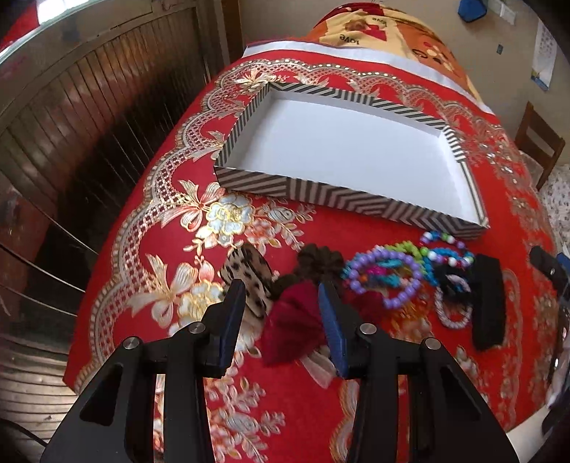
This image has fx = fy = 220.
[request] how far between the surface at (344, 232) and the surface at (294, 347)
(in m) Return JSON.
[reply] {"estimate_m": 0.13}
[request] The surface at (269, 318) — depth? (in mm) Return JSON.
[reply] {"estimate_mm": 149}
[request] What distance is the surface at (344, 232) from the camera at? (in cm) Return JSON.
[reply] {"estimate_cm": 23}
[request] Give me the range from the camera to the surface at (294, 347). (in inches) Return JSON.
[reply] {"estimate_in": 6}
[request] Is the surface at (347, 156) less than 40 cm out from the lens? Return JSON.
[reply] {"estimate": true}
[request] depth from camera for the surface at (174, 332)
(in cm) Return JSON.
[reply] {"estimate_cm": 17}
